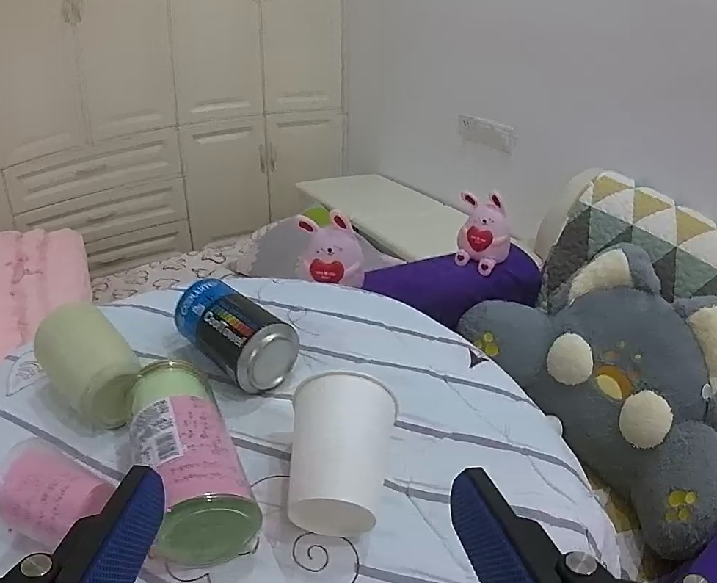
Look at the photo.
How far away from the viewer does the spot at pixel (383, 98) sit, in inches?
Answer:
69.9 inches.
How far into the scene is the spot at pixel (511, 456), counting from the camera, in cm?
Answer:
30.9 centimeters.
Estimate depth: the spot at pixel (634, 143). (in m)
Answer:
0.912 meters.
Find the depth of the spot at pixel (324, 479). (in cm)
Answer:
23.2 centimeters.
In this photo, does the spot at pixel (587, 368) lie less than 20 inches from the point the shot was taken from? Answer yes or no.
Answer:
No.
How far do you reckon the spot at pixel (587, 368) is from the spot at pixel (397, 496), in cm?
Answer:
56.3 centimeters.
